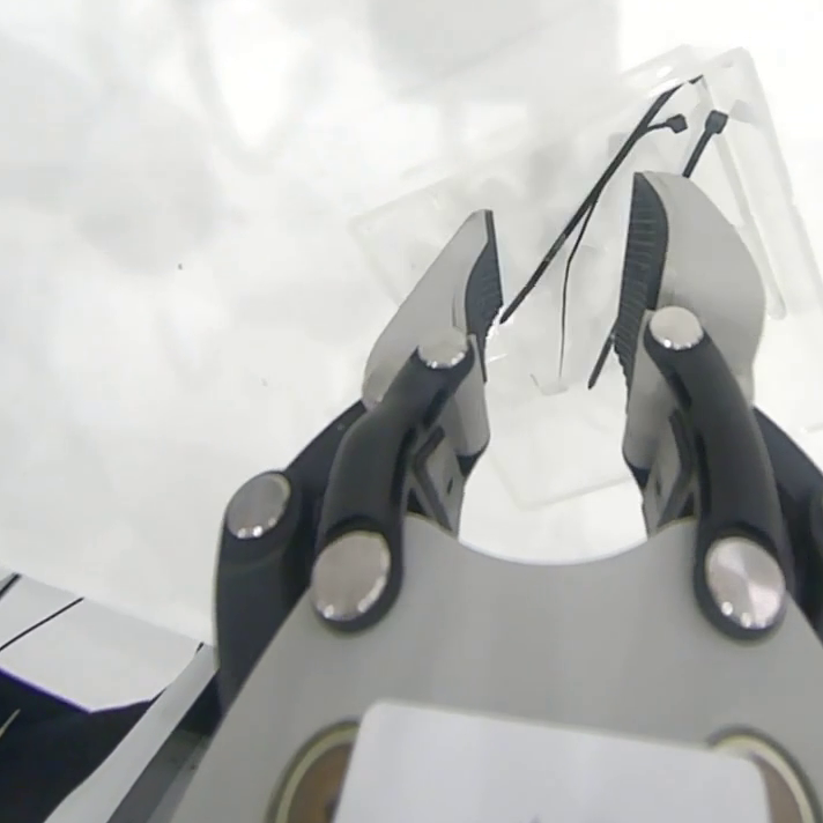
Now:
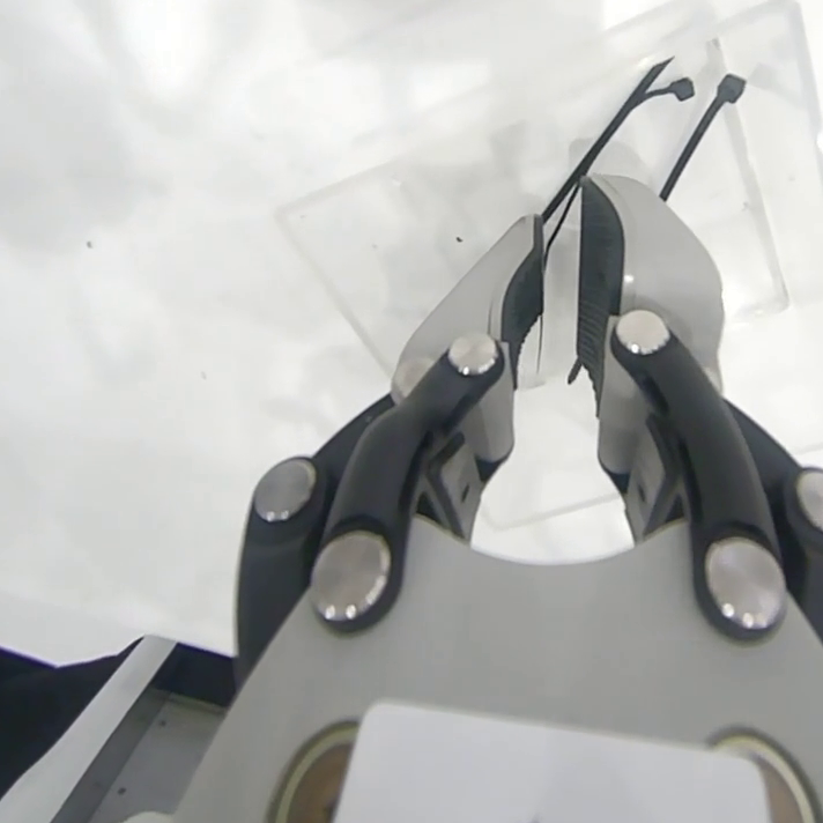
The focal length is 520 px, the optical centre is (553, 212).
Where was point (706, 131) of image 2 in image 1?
[699, 159]
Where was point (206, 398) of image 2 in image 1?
[269, 404]
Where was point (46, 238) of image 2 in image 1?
[148, 262]
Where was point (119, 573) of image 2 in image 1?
[180, 578]
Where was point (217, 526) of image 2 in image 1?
hidden
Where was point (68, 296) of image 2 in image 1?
[161, 312]
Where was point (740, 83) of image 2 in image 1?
[723, 117]
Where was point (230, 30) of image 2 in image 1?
[307, 87]
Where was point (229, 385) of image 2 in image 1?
[289, 392]
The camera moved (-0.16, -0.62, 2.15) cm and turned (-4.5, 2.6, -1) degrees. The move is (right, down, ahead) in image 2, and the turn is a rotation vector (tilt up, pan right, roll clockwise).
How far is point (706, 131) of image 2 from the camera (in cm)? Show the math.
In image 1: (699, 159)
Lens distortion: small
Without the rotation = (699, 159) rotated by (4.5, -2.6, 1) degrees = (677, 121)
Disparity in x = 677 - 706 = -29 px
Pixels from centre = 677 - 553 = 124 px
Depth = (focal length * move right - pixels from centre * move ahead) / disparity = (520 * (-0.16) - 124 * 2.15) / (-29) = (-83.2 - 266.6) / (-29) = -349.8 / (-29) = 12.1 cm
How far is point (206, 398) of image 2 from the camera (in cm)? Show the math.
In image 1: (269, 404)
Lens distortion: small
Without the rotation = (269, 404) rotated by (4.5, -2.6, 1) degrees = (242, 358)
Disparity in y = 358 - 398 = -40 px
Pixels from centre = 358 - 212 = 146 px
Depth = (focal length * move down - pixels from centre * move ahead) / disparity = (520 * (-0.62) - 146 * 2.15) / (-40) = (-322.4 - 313.9) / (-40) = -636.3 / (-40) = 15.9 cm
